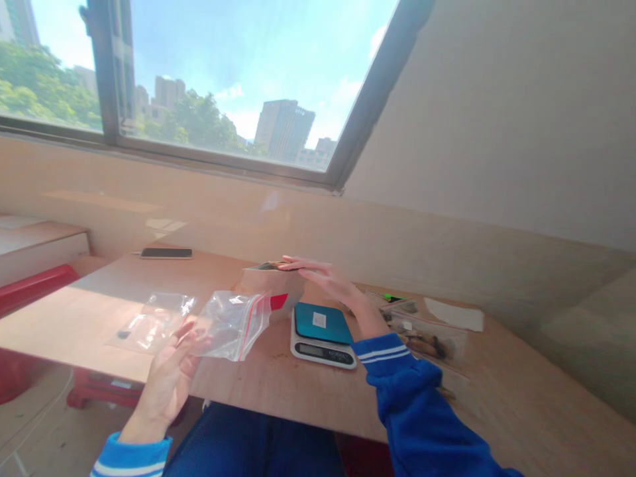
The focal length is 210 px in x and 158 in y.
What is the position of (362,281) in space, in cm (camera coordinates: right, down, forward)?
(15.0, 20.8, 84.4)

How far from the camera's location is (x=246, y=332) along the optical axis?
0.272 metres

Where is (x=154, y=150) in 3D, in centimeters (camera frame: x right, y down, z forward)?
(-49.4, -36.1, 54.5)

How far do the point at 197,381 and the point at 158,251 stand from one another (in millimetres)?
525

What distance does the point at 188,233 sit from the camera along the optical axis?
2.629 feet

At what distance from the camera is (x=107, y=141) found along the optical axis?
0.510 meters

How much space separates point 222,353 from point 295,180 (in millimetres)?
584

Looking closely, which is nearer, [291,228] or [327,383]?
[327,383]

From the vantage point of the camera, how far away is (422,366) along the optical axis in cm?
28.0

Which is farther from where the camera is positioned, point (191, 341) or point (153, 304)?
point (153, 304)

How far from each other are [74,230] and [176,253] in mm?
421

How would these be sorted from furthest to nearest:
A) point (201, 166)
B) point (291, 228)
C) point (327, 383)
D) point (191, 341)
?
point (291, 228) > point (201, 166) > point (327, 383) > point (191, 341)

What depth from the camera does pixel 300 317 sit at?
513 millimetres

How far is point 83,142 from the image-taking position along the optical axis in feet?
1.622

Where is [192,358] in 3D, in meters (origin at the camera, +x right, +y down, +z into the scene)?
(-0.171, 0.223, 0.257)

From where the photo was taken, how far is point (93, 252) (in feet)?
2.238

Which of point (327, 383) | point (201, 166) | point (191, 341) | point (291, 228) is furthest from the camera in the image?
point (291, 228)

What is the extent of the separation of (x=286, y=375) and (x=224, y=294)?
23.2 centimetres

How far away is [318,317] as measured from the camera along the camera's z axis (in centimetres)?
53.4

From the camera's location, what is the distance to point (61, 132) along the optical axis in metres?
0.481

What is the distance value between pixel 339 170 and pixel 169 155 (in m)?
0.520

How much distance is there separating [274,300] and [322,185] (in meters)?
0.464

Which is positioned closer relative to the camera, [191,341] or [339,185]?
[191,341]
